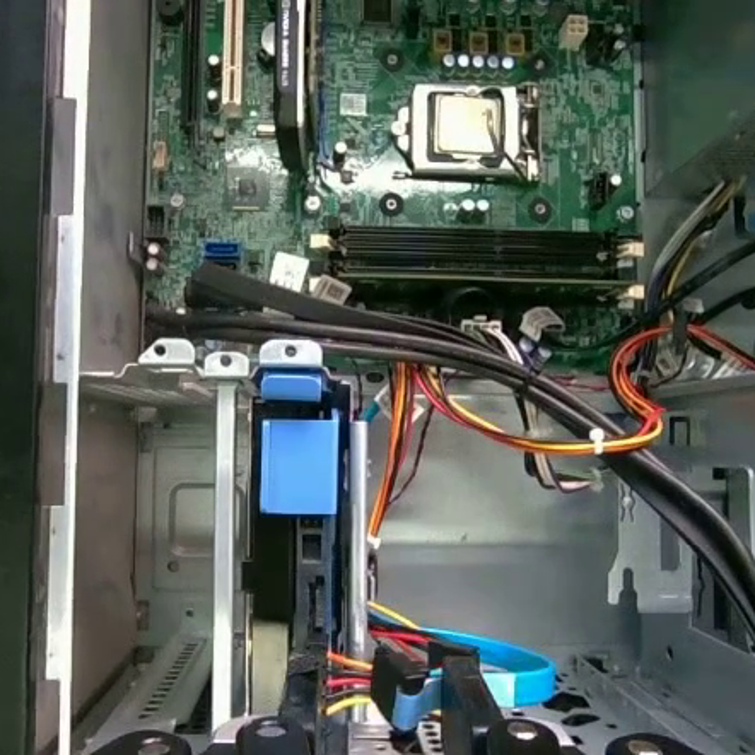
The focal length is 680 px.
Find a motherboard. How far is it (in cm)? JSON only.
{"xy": [429, 152], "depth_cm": 33.1}
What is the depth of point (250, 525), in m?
0.188
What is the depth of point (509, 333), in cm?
32.5
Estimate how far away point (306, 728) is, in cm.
11.3
